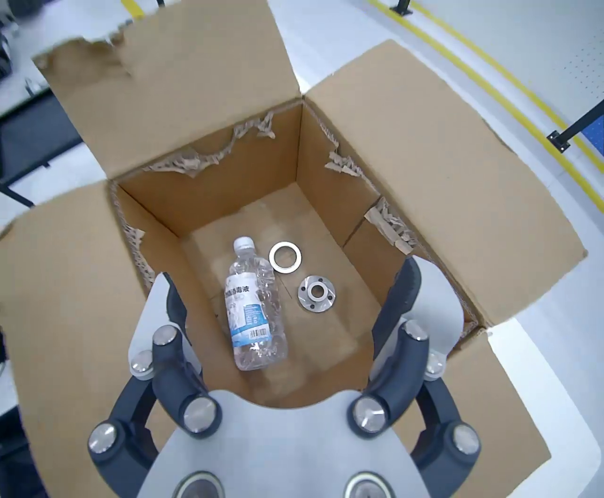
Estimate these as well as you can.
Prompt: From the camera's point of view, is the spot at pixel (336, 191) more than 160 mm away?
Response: yes

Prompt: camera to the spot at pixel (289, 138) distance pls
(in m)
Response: I'd estimate 0.298 m.

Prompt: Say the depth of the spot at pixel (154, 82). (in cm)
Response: About 20.1 cm.

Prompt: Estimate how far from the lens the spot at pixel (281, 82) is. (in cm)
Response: Somewhere near 24.2 cm.

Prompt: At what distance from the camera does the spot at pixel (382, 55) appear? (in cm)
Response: The spot at pixel (382, 55) sits about 24.3 cm away.

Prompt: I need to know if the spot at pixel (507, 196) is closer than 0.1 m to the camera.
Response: no

